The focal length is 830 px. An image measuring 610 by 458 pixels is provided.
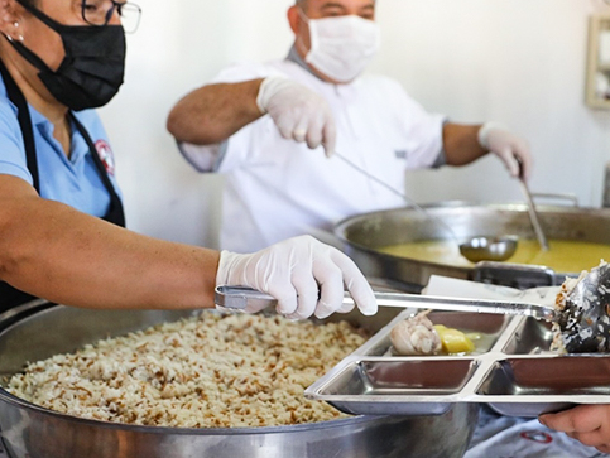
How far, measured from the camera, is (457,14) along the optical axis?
352 centimetres

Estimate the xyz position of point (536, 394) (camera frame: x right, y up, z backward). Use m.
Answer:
(0.25, -0.18, -0.90)

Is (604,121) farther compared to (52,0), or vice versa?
(604,121)

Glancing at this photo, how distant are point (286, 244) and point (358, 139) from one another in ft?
5.33

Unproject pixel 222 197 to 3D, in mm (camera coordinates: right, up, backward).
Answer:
(-275, 105, -2775)

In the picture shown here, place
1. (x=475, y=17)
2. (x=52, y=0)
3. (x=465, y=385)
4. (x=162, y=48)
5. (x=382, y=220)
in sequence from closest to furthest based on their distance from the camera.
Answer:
(x=465, y=385) → (x=52, y=0) → (x=382, y=220) → (x=162, y=48) → (x=475, y=17)

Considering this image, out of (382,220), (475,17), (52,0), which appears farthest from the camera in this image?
(475,17)

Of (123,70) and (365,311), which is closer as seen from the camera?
(365,311)

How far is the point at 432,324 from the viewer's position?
1.16 metres

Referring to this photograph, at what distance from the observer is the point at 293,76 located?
253cm

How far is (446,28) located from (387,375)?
2.72 meters

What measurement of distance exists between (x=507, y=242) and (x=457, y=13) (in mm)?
1766

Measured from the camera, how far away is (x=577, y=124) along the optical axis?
13.5 feet

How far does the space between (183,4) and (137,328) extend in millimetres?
1479

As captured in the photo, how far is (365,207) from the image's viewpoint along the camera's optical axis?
2561 millimetres

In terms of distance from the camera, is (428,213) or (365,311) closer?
(365,311)

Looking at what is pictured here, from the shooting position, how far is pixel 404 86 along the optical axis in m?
3.36

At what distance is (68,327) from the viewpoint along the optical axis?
1.35m

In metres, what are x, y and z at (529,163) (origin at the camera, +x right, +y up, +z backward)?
(0.67, 0.20, -2.50)

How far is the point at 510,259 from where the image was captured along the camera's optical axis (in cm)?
206

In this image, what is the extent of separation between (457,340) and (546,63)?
3.10m

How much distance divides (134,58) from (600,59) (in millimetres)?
2414

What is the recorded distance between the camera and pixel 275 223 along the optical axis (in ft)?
8.10
